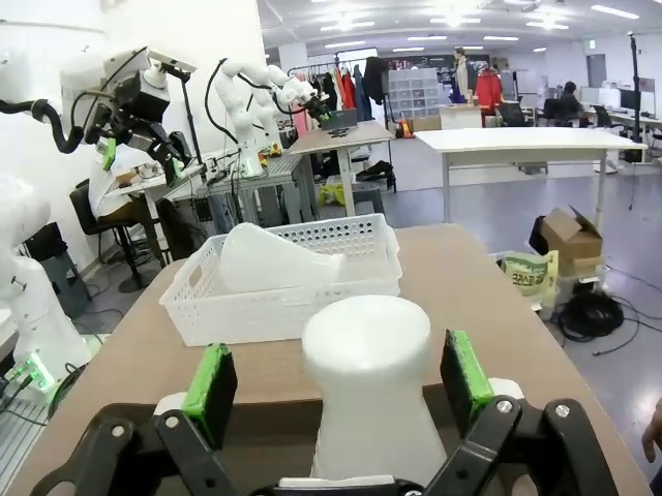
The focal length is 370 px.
* **closer to viewer the spot at pixel [497, 229] vs the spot at pixel [461, 318]:** spot at pixel [461, 318]
* **dist the spot at pixel [157, 367] to the spot at pixel [497, 229] (feet):** 9.1
* **camera-to-spot at pixel [18, 130] distance (feet):** 7.1
